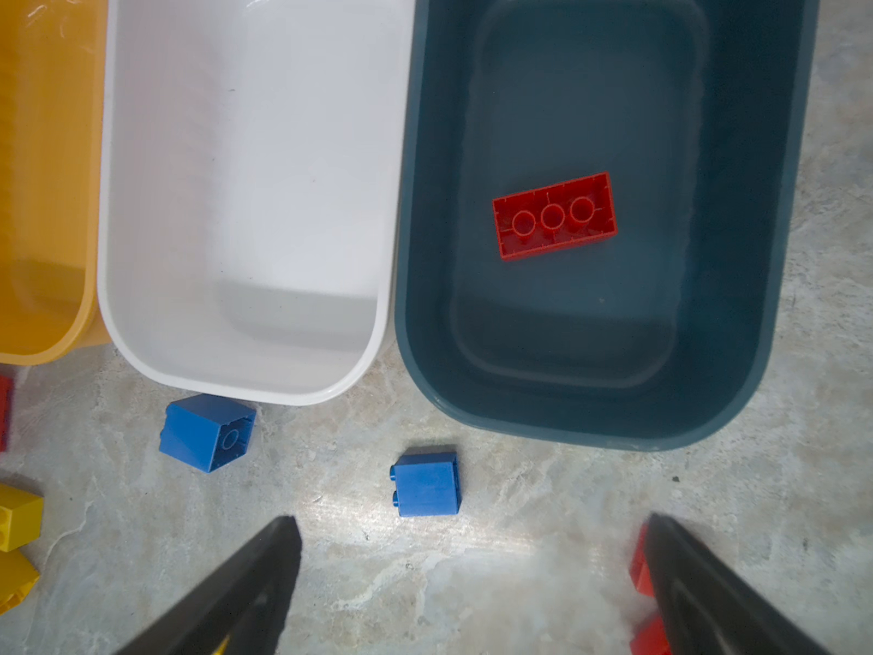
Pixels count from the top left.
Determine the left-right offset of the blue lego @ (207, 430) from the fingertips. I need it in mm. 164 mm left
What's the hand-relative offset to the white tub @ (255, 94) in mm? 142 mm left / 107 mm up / 227 mm forward
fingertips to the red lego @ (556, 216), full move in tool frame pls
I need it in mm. 50 mm right / 46 mm up / 149 mm forward
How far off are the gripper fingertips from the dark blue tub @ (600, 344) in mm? 155 mm
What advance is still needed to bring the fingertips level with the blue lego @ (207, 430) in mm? 119 mm
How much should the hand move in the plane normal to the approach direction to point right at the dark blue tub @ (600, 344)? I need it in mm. 79 mm right / 21 mm down
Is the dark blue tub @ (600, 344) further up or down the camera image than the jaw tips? up
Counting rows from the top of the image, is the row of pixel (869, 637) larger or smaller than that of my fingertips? larger
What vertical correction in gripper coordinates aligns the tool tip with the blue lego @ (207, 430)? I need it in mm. 71 mm down
